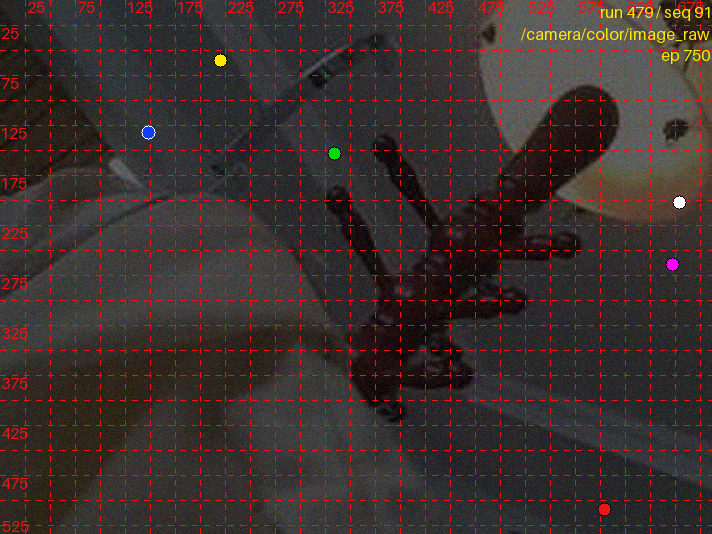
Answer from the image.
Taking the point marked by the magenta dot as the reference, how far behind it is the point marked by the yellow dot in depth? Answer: 101 cm
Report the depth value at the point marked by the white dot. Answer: 196 cm
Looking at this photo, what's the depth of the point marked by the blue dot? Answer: 458 cm
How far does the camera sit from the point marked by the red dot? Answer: 424 cm
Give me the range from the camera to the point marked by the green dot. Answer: 401 cm
